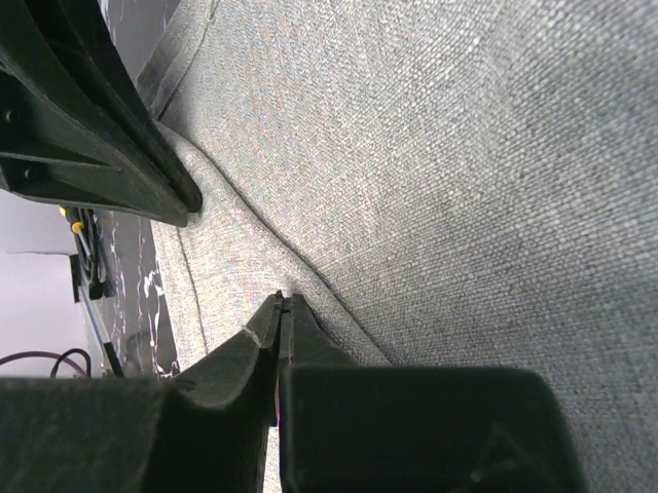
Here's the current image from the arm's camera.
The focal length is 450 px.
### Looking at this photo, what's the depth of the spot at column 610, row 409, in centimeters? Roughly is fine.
8 cm

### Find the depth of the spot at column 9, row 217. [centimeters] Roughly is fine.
57 cm

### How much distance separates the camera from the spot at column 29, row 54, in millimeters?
150 mm

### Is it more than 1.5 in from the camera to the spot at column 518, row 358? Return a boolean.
True

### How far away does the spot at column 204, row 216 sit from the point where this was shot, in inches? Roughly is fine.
8 in

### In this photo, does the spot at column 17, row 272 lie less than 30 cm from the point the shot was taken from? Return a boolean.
False

